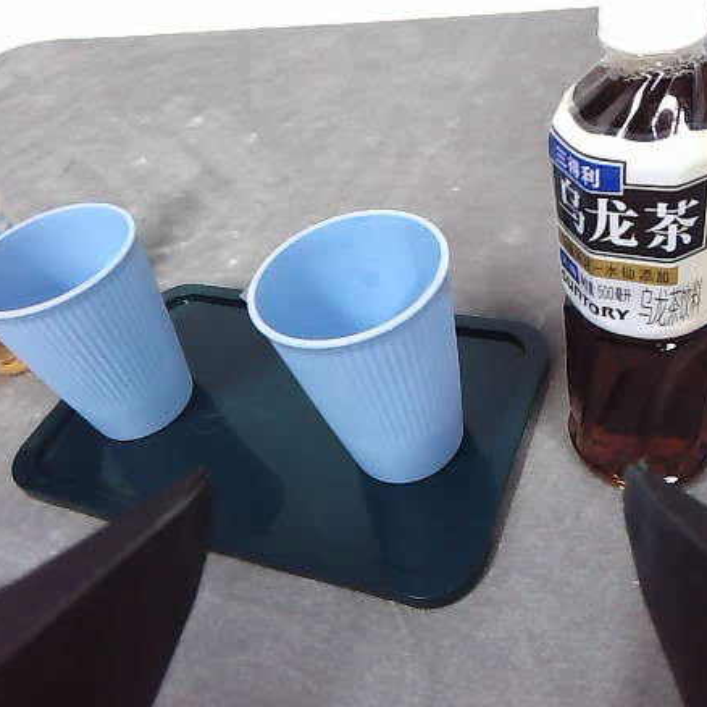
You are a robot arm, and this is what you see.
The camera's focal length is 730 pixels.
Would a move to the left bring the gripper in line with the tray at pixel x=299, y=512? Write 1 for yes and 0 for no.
1
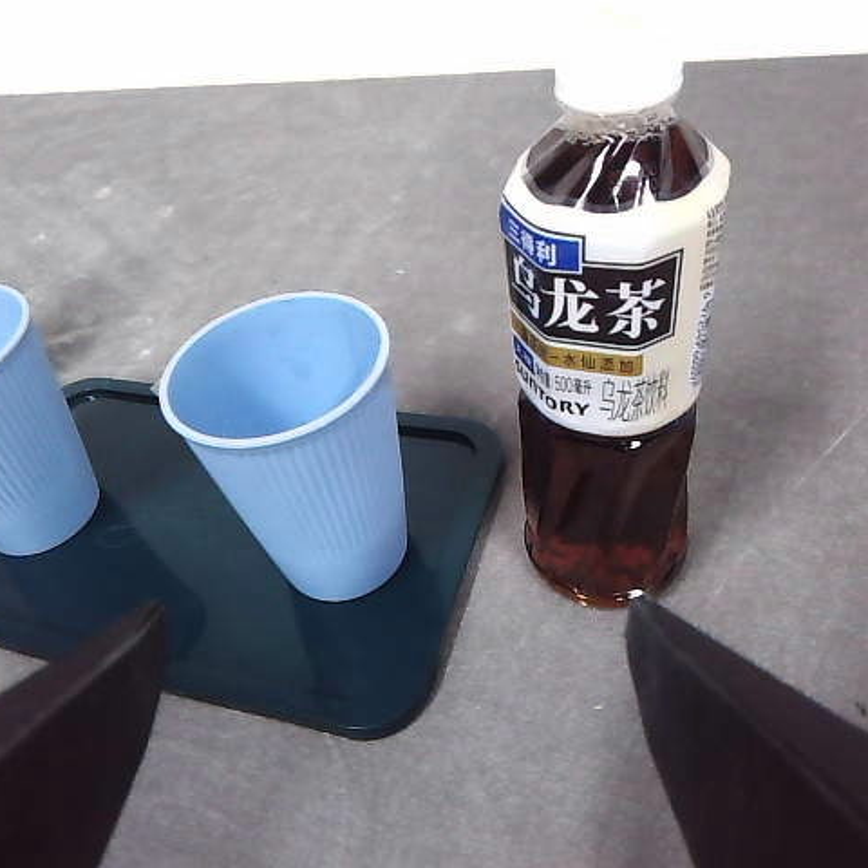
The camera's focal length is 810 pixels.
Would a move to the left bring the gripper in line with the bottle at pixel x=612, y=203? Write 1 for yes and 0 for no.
0
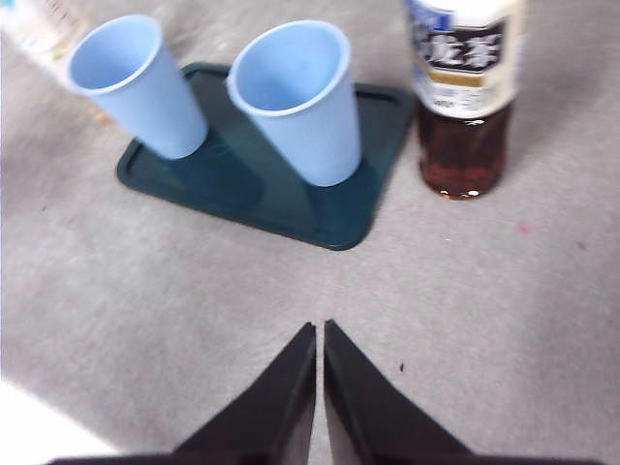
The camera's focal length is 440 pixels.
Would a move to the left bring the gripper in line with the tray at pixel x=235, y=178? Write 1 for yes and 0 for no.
1
